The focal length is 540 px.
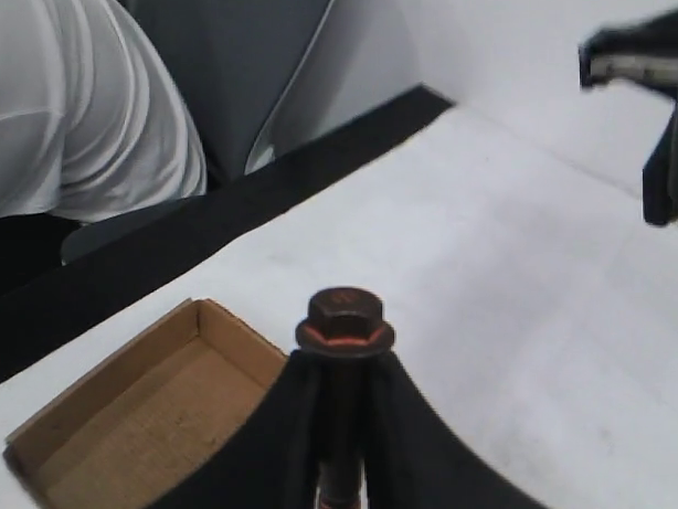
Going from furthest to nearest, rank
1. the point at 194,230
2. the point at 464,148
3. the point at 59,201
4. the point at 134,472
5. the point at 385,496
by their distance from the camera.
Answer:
the point at 464,148 > the point at 59,201 > the point at 194,230 > the point at 134,472 > the point at 385,496

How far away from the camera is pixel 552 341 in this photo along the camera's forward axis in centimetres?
56.4

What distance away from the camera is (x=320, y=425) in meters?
0.108

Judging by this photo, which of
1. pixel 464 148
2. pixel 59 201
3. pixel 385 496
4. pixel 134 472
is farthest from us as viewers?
pixel 464 148

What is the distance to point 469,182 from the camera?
0.755 meters

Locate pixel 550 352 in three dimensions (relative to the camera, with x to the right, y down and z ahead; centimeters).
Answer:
(21.1, 9.8, 55.2)

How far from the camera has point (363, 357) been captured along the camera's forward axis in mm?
103

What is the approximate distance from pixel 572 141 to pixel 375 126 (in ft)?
0.917

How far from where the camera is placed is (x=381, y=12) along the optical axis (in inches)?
28.85

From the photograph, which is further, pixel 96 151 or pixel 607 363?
pixel 96 151

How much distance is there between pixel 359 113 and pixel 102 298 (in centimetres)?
50.9

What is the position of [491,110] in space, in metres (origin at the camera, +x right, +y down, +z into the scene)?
(0.199, -0.188, 0.709)

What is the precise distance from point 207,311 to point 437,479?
39.9 cm

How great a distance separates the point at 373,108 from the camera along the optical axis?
83.1 centimetres

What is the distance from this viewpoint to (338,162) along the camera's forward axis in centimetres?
72.6

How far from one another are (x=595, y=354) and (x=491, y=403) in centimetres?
14.8

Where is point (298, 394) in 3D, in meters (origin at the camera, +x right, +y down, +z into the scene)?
(-0.007, 0.024, 0.095)

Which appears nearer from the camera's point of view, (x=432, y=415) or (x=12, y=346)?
(x=432, y=415)

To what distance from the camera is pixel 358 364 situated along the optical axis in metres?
0.103

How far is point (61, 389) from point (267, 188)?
0.326 metres

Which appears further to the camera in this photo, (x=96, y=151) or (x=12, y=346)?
(x=96, y=151)

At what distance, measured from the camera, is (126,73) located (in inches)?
25.65

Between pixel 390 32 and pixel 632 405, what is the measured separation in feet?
1.760
